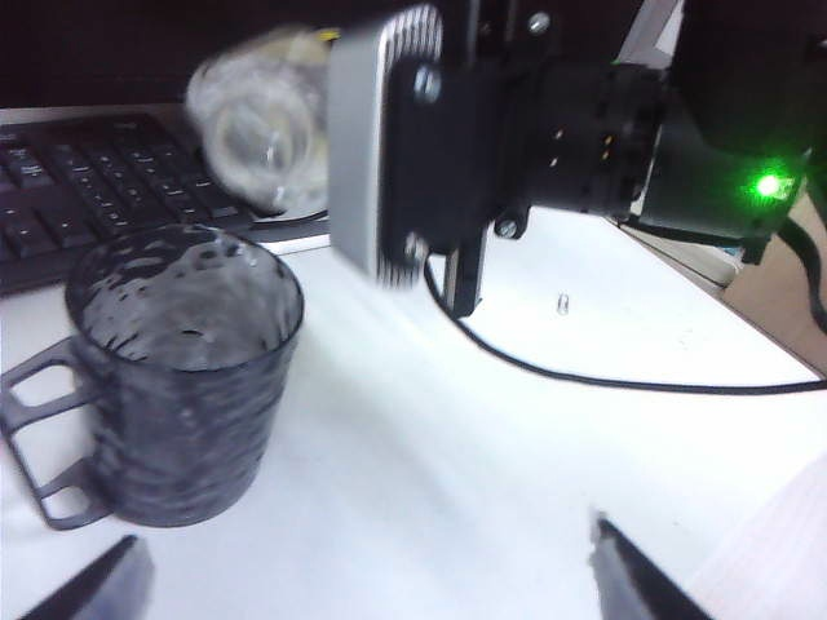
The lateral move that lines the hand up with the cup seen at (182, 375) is 6.5 centimetres to the left.
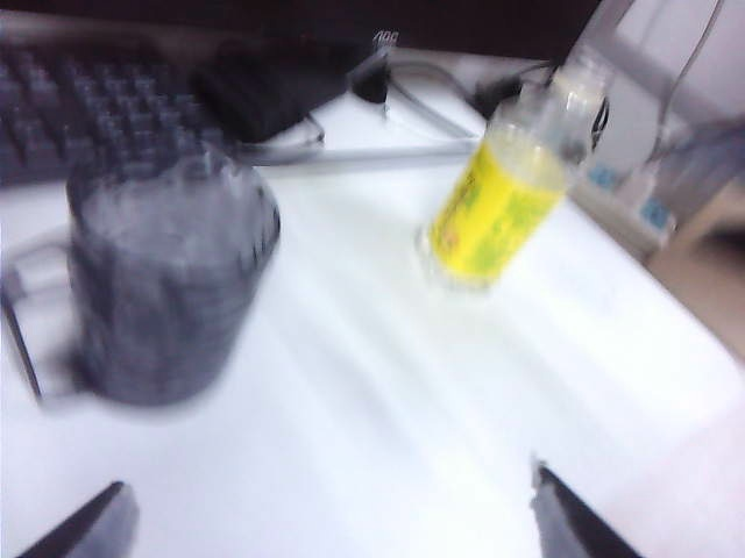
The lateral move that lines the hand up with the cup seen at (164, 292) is 6.8 centimetres to the left.
